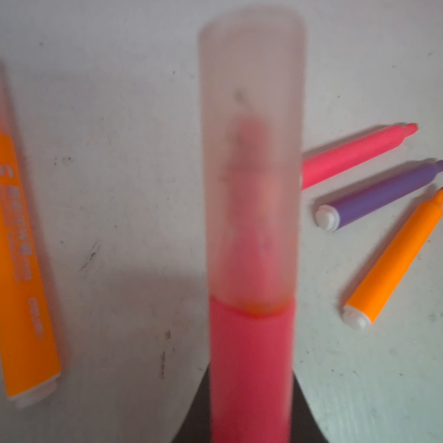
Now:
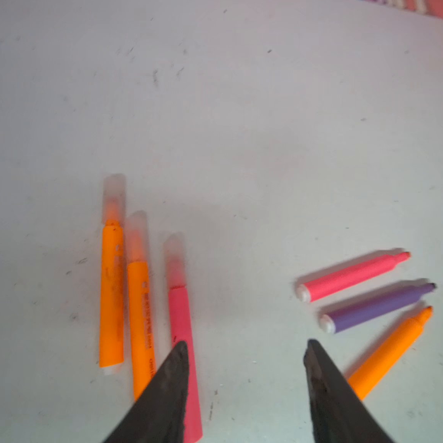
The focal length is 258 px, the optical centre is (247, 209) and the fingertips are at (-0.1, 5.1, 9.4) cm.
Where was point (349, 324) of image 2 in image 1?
[353, 216]
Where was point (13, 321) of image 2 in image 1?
out of view
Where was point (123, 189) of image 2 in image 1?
out of view
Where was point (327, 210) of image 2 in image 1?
[311, 74]
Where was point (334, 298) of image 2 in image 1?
[332, 185]
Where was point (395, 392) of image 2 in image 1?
[413, 294]
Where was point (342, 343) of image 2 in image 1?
[346, 243]
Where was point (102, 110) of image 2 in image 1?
out of view
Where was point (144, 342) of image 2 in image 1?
[12, 270]
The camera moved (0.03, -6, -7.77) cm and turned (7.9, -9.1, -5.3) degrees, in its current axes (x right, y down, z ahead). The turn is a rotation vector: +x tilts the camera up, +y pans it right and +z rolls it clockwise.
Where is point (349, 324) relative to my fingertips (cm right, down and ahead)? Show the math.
Same point in image 1: (353, 216)
Lens distortion: small, but non-square pixels can throw off triangulation
Depth ≈ 21.4 cm
Right of the camera ≈ 8.5 cm
Down from the camera ≈ 8.9 cm
From the fingertips = (right, down, depth) - fingertips = (8.5, 8.9, 21.4) - (-0.1, 5.1, 9.4) = (8.6, 3.8, 12.0) cm
Between the fingers? no
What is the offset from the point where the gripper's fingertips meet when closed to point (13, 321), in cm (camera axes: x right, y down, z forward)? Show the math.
Same point in image 1: out of view, so can't triangulate
Depth ≈ 18.2 cm
Right of the camera ≈ -16.6 cm
Down from the camera ≈ 7.4 cm
From the fingertips = (right, down, depth) - fingertips = (-16.6, 7.4, 18.2) - (-0.1, 5.1, 9.4) = (-16.5, 2.3, 8.8) cm
Between the fingers? no
